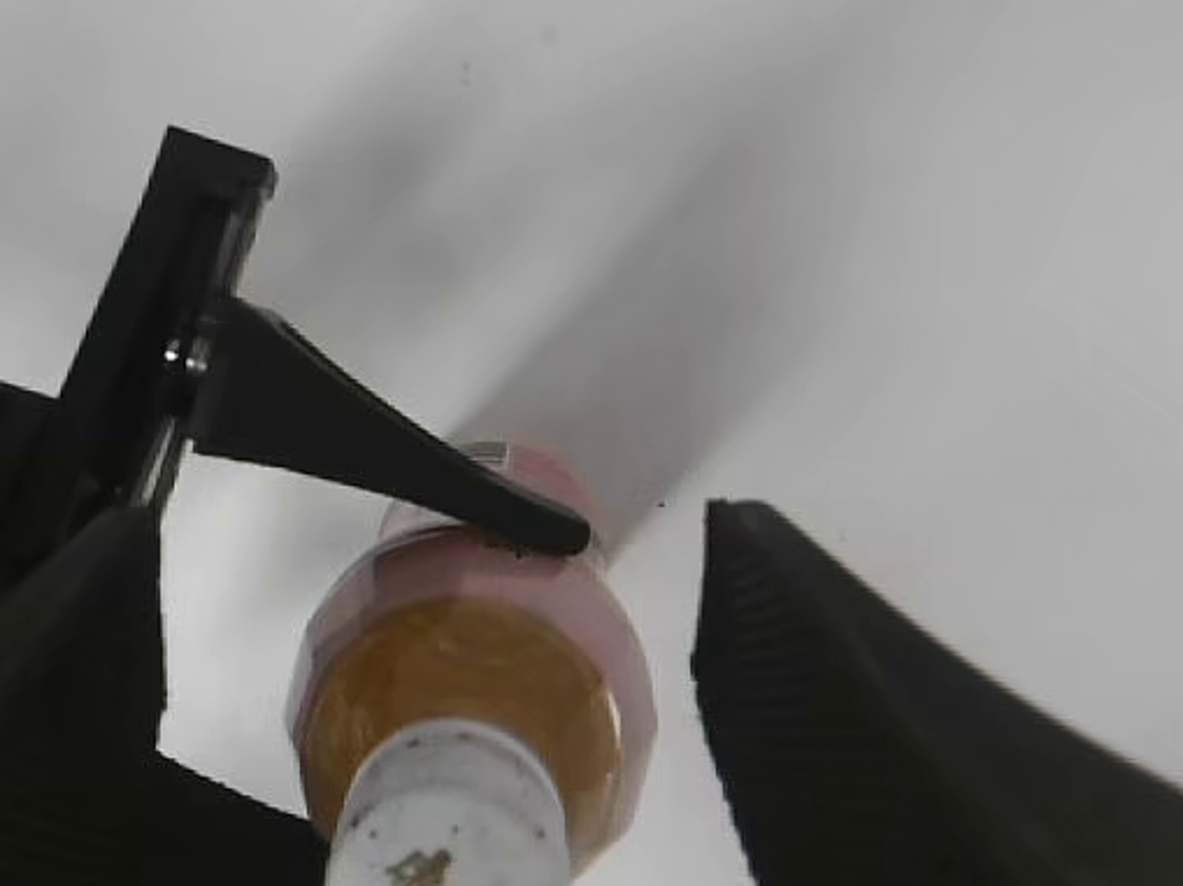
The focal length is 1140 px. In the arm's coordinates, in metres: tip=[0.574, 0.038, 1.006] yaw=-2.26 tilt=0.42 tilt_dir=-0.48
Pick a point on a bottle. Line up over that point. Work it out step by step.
Bottle: pixel (475, 677)
Spot straight below the gripper: (468, 490)
Gap right in the picture ≈ 0.002 m
Gap up in the picture ≈ -0.027 m
Picture right, in the arm's axes = (cos(yaw), sin(yaw)) = (cos(-2.26), sin(-2.26)) = (-0.636, -0.772)
Picture up, in the arm's axes = (-sin(yaw), cos(yaw)) = (0.772, -0.636)
Move = gap right × picture right + gap up × picture up = 0.002 × (-0.636, -0.772) + (-0.027) × (0.772, -0.636) = (-0.022, 0.016) m
Target = tip + move = (0.574, 0.038) + (-0.022, 0.016) = (0.552, 0.054) m
Length of the move = √((-0.022)² + 0.016²) = 0.027 m
Lined up to begin with (within 0.02 m)? 0.027 ≥ 0.02, so no
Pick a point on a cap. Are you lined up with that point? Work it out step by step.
Cap: pixel (452, 861)
Spot straight below the gripper: (468, 490)
Gap right in the picture ≈ 0.000 m
Gap up in the picture ≈ -0.043 m
Picture right, in the arm's axes = (cos(yaw), sin(yaw)) = (cos(-2.26), sin(-2.26)) = (-0.636, -0.772)
Picture up, in the arm's axes = (-sin(yaw), cos(yaw)) = (0.772, -0.636)
Move = gap right × picture right + gap up × picture up = 0.000 × (-0.636, -0.772) + (-0.043) × (0.772, -0.636) = (-0.033, 0.027) m
Target = tip + move = (0.574, 0.038) + (-0.033, 0.027) = (0.541, 0.065) m
Length of the move = √((-0.033)² + 0.027²) = 0.043 m
Lined up (within 0.02 m)? 0.043 ≥ 0.02, so no
